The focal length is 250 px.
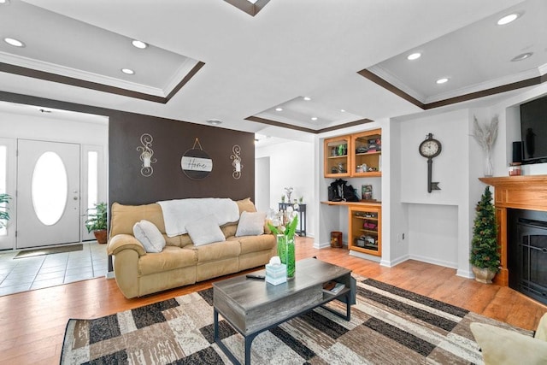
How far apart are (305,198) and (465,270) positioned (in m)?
3.40

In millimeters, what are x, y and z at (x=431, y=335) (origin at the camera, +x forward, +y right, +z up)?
(2115, 1325, -1285)

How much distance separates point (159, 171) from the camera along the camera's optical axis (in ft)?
13.0

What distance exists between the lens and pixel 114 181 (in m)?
3.58

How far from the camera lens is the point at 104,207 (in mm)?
5578

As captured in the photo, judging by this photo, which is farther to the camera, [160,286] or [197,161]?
[197,161]

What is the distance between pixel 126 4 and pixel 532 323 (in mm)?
4093

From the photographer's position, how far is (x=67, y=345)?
2018mm

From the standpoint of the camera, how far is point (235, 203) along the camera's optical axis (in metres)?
4.37

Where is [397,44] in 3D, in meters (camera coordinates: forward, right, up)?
(1.86, 0.92, 1.02)

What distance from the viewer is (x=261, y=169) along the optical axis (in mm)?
8016

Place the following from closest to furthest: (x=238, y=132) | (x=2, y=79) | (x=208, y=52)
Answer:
(x=208, y=52) → (x=2, y=79) → (x=238, y=132)

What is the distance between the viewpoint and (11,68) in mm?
2400

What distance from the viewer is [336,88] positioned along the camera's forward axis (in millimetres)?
2748

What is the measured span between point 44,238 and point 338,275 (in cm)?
600

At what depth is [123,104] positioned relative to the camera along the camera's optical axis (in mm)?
3346

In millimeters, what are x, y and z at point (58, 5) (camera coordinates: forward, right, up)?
(1484, -1267, 1043)

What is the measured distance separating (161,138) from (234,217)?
5.59 feet

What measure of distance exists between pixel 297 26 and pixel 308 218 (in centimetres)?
504

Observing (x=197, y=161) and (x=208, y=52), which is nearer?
(x=208, y=52)

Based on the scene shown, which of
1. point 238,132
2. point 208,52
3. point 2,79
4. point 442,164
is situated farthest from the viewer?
point 238,132

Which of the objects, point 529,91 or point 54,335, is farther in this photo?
point 529,91

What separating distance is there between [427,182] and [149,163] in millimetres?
4331
